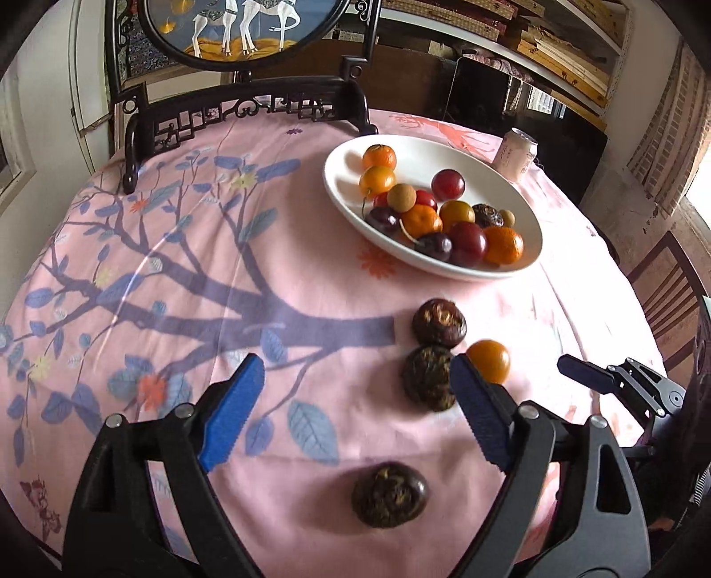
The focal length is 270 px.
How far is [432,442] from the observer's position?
0.480 feet

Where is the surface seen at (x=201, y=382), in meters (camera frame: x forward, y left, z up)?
(0.145, 0.098, -0.063)

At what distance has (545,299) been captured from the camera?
9.28 inches

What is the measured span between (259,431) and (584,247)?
1.545 ft

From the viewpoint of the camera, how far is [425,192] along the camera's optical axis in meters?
0.249

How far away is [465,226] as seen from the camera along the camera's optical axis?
211 mm

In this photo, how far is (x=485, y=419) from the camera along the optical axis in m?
0.078

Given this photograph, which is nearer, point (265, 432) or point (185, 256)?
point (265, 432)

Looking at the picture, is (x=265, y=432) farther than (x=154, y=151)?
No

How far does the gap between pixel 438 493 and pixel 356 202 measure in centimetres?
25.6

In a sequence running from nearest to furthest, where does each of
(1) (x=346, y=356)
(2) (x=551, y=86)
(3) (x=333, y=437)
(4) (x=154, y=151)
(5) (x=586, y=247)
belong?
(3) (x=333, y=437) → (1) (x=346, y=356) → (4) (x=154, y=151) → (5) (x=586, y=247) → (2) (x=551, y=86)

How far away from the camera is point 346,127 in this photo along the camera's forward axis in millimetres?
414

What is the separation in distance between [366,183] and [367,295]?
0.384ft

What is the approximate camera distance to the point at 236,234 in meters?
0.225

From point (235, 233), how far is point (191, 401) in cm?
14.8

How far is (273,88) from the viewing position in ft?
1.046

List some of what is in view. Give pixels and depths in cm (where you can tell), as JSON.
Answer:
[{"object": "pink flower-printed tablecloth", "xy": [177, 266], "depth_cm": 19.6}, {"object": "shallow white oval plate", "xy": [341, 196]}]

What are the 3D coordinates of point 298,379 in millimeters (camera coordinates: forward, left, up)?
(161, 36, -60)
